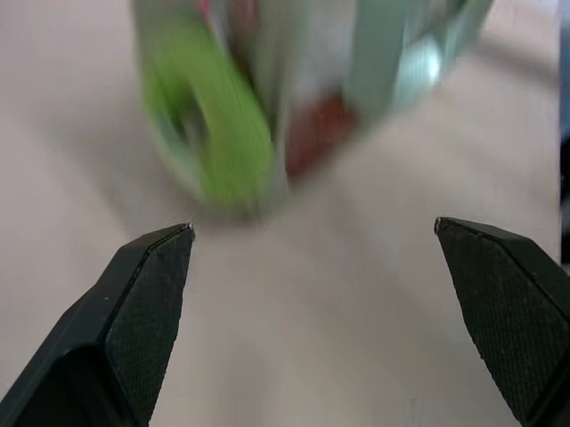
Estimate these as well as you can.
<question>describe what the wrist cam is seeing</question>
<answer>Two black gripper fingers are open over a pale surface, with a blurry group of green, red and whitish items near the top.</answer>
<question>Of the surface at (126, 204) and the surface at (142, 282), is the latter farther from the camera?</question>
<answer>No</answer>
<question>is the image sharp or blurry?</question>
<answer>Very blurry, except for the gripper fingers</answer>
<question>Roughly how much farther back than the surface at (155, 268) is the point @ (215, 133)? A rough figure will do.</question>
<answer>77 mm</answer>
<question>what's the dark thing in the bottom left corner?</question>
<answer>A black gripper finger</answer>
